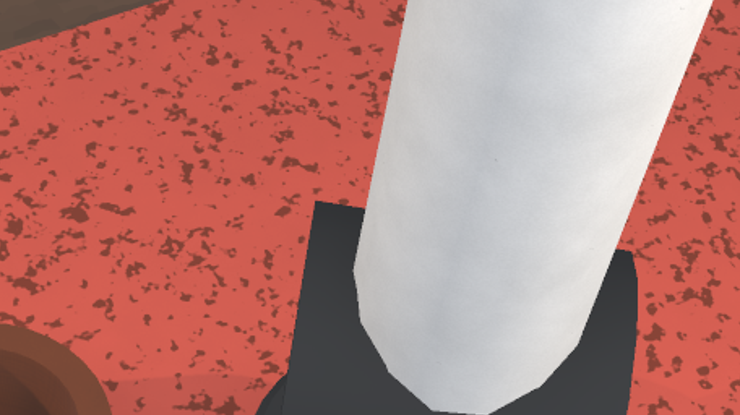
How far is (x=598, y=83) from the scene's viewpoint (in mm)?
480

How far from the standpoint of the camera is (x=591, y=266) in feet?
1.84

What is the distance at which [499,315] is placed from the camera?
56.4 centimetres

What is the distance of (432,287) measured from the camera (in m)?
0.56

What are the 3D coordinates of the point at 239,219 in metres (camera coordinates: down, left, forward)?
(0.005, 0.058, 0.824)

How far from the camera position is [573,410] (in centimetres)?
61.0

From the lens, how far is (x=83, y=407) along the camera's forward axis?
694 mm

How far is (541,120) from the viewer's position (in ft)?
1.62

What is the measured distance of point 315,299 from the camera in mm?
610

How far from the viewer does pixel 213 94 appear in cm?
87.1
